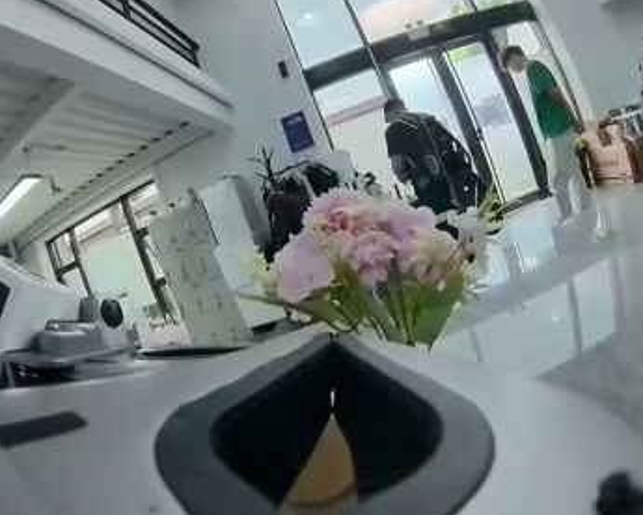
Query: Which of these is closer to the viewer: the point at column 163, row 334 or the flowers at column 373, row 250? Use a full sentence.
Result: Comparing the point at column 163, row 334 with the flowers at column 373, row 250, the nearer to the camera is the flowers at column 373, row 250.
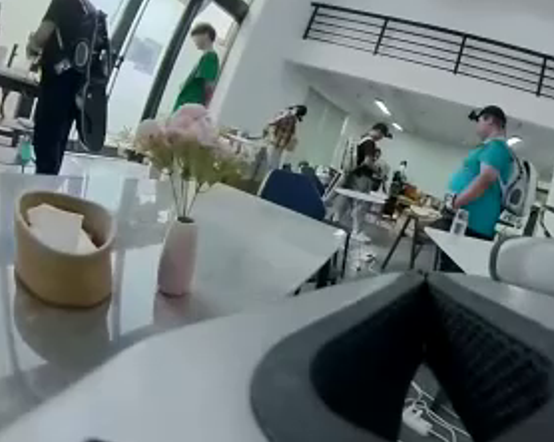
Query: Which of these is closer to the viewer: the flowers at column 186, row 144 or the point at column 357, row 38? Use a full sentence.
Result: Comparing the flowers at column 186, row 144 with the point at column 357, row 38, the nearer to the camera is the flowers at column 186, row 144.
